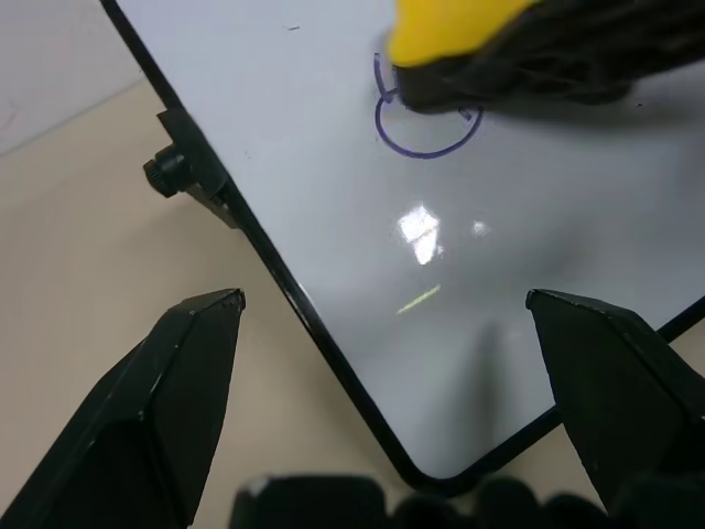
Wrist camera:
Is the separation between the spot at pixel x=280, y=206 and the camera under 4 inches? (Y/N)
N.

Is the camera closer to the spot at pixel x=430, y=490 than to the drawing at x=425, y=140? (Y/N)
Y.

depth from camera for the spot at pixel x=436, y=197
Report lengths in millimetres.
129 millimetres.

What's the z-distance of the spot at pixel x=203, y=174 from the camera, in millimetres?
127 millimetres.

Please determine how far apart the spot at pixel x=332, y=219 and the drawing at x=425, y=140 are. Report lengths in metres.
0.039 metres.

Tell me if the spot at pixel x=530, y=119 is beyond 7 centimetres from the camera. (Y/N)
Y.

